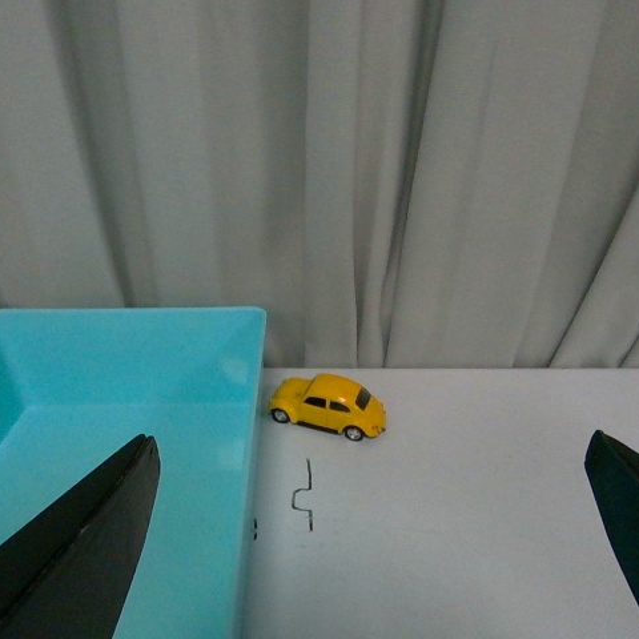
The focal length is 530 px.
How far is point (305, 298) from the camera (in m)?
0.508
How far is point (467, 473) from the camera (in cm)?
44.0
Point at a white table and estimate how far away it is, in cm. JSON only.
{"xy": [503, 506], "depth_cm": 41.3}
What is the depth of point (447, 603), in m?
0.346
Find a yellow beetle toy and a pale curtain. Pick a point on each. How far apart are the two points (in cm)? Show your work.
Yellow beetle toy: pixel (329, 409), depth ≈ 46.1 cm
Pale curtain: pixel (424, 175), depth ≈ 43.2 cm
Difference across the image ≈ 20.9 cm
Depth difference = 46.1 - 43.2 = 2.9 cm
Straight-line distance = √(difference across the image² + depth difference²) = √(20.9² + 2.9²) = 21.1 cm
